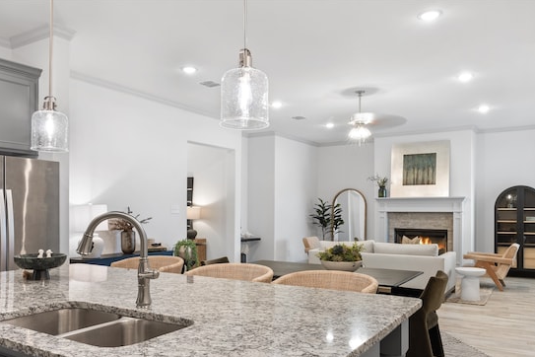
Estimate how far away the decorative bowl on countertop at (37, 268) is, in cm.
233.6
